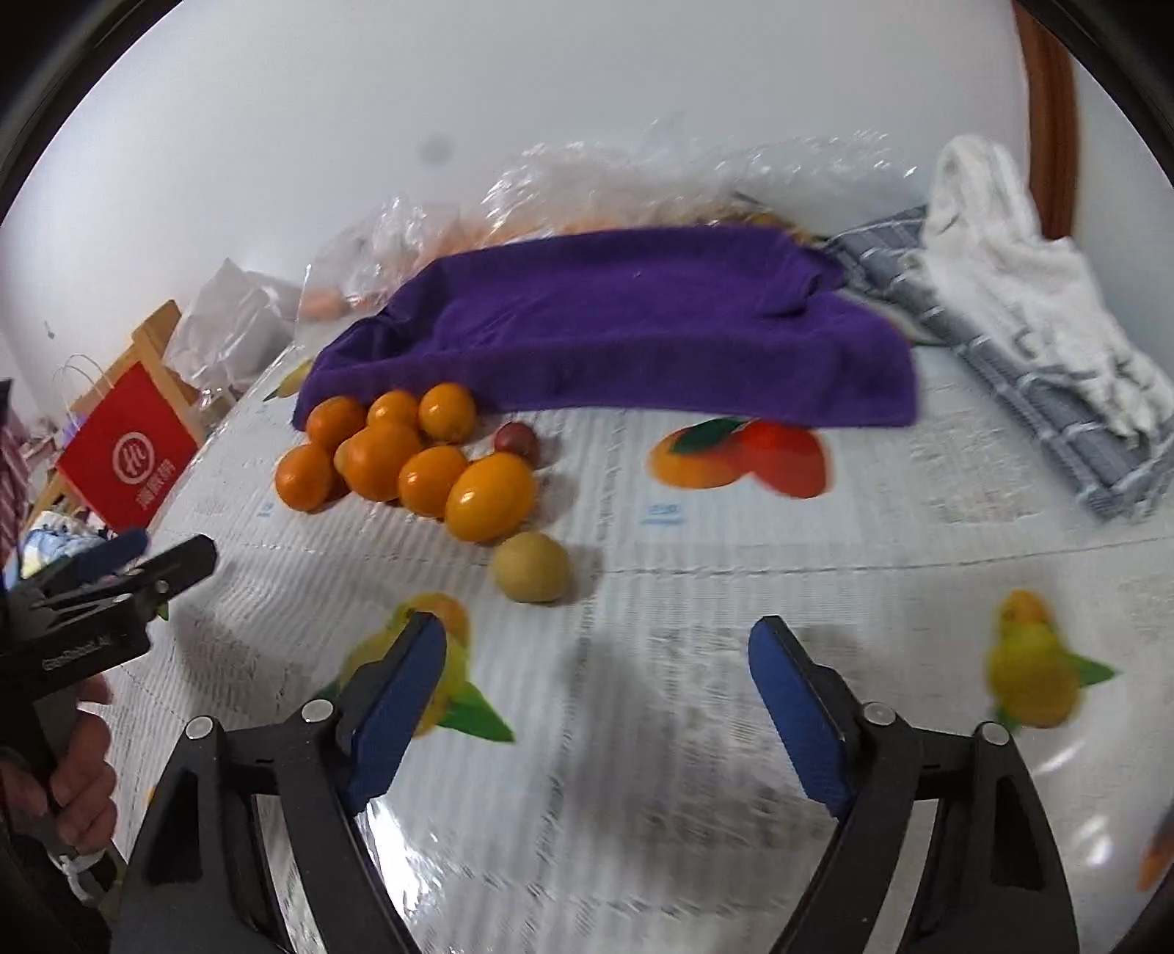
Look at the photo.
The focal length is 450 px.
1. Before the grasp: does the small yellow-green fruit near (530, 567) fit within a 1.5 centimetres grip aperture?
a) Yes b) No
b
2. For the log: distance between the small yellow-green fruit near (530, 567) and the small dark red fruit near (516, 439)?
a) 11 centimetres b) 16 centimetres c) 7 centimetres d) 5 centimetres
c
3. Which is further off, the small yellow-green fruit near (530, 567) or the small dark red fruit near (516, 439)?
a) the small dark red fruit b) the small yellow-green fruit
a
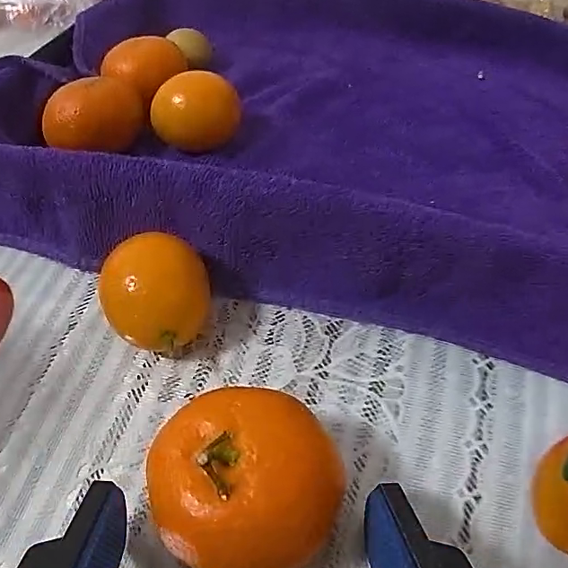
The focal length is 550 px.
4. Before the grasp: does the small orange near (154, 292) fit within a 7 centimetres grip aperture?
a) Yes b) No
a
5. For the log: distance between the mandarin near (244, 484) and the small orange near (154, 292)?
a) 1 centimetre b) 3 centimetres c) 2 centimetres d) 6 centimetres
d
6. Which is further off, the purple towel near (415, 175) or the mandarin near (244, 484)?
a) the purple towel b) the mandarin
a
